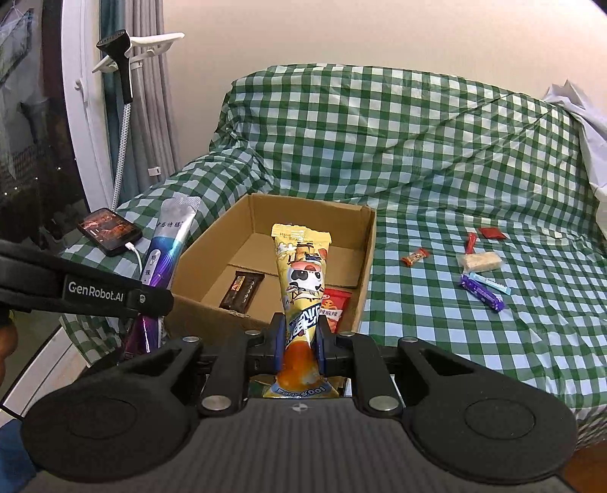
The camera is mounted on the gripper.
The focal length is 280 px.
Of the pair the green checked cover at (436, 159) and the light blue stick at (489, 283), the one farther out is the green checked cover.
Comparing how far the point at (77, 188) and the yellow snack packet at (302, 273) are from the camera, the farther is the point at (77, 188).
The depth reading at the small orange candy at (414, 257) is 62.1 centimeters.
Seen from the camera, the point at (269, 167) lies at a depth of 86.3 centimeters.
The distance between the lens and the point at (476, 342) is 41.2 centimeters.
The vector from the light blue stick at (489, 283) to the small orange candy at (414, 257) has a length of 19.2 centimeters.
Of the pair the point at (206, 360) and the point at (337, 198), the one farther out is the point at (337, 198).
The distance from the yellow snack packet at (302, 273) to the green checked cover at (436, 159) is 76.0 centimeters.
